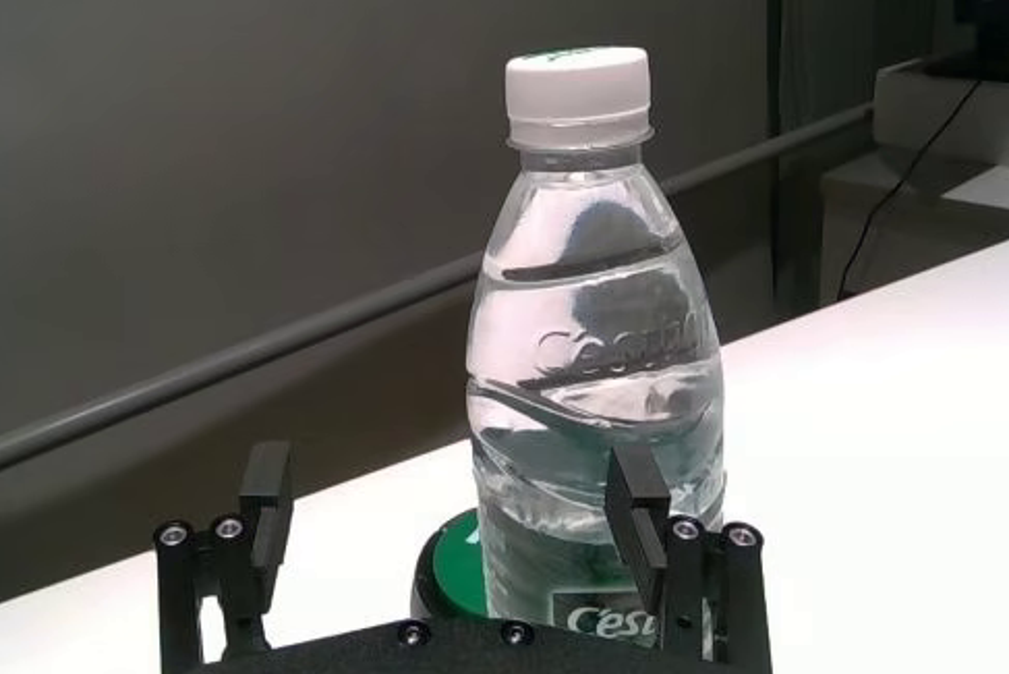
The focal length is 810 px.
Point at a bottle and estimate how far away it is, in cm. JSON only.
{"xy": [591, 355], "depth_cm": 16.9}
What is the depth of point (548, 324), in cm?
17.1
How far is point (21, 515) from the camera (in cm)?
80.2
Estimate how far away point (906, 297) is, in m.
0.538
